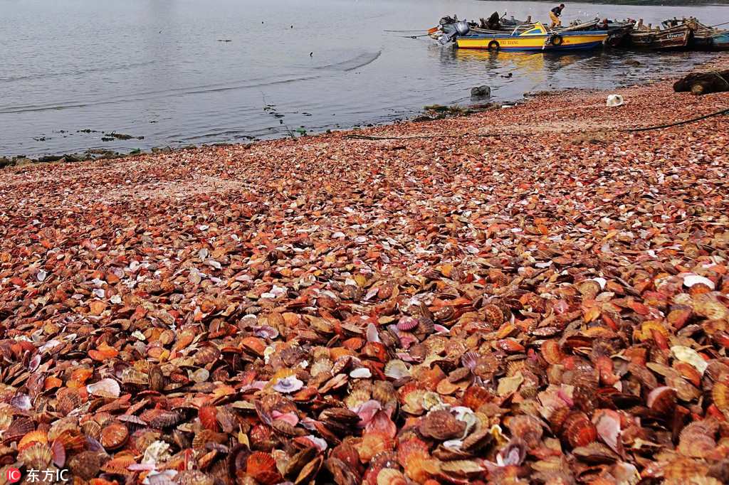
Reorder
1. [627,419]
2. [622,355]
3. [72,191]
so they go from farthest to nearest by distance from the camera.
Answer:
[72,191], [622,355], [627,419]

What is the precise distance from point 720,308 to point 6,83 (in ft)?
137

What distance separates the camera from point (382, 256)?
569 centimetres

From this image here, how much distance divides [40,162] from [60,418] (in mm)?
19428

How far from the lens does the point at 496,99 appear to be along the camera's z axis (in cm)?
3023

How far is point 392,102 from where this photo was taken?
30.2 m

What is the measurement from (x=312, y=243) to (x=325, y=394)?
3.66m

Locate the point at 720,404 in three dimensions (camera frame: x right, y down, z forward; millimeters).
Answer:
(1756, 798, 2391)

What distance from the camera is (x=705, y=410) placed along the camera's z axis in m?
2.40

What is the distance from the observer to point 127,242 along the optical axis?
7.18m

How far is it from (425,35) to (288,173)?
64562 mm

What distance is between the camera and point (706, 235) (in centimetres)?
521

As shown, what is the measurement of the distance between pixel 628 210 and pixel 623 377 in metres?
4.92

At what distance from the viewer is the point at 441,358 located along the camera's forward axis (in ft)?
10.4

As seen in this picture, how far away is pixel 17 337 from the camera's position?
4.37m

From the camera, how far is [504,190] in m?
8.77

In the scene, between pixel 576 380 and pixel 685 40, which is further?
pixel 685 40

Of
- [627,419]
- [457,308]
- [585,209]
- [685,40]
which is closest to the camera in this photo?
[627,419]

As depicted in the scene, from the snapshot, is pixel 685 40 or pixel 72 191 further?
pixel 685 40

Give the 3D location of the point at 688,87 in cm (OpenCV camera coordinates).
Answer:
(1458, -698, 2186)

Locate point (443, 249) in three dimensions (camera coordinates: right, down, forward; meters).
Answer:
(0.97, 0.09, 5.92)

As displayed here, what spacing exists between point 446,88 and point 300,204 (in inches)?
1121

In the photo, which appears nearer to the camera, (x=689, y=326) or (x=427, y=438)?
(x=427, y=438)
